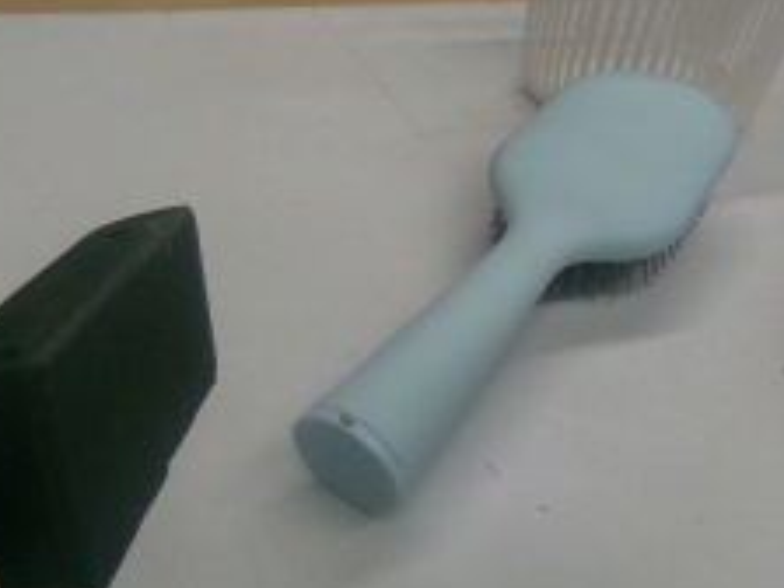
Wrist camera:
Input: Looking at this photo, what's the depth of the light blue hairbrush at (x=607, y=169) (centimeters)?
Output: around 25.6 cm
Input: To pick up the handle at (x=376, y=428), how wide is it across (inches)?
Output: around 1.0 in
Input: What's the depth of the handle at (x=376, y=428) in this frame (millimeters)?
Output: around 168 mm
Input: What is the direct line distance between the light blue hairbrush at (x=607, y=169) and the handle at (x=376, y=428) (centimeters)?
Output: around 13.3 cm
